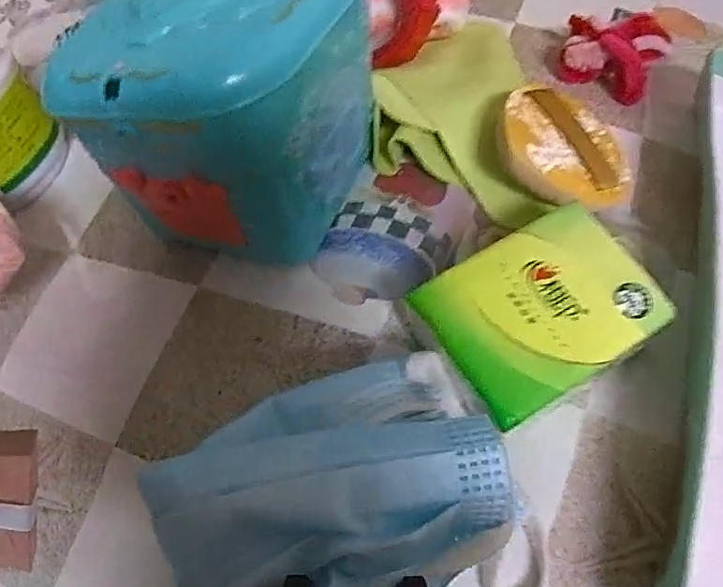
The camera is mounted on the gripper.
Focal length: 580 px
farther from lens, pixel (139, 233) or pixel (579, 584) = pixel (139, 233)
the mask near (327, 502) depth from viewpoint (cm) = 11.5
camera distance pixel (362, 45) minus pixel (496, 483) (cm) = 5.0
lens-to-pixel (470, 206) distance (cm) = 19.8
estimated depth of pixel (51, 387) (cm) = 18.2
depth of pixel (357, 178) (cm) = 21.2
